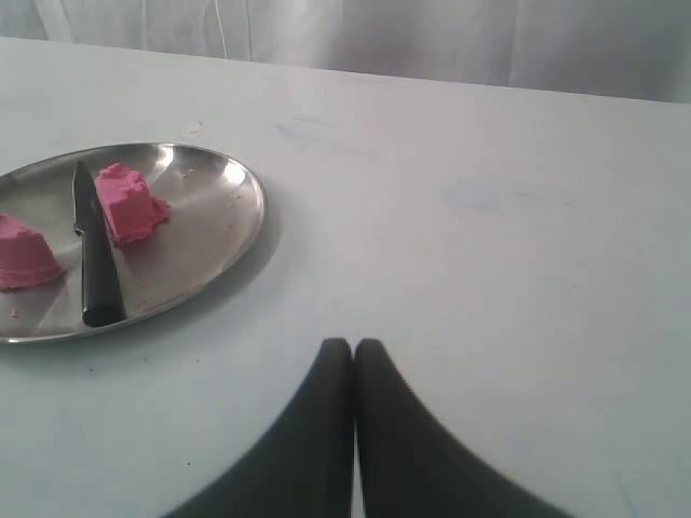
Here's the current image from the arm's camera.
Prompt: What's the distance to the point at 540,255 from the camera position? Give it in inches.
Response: 16.2

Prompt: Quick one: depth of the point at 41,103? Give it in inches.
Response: 26.1

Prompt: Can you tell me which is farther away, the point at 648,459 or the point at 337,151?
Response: point at 337,151

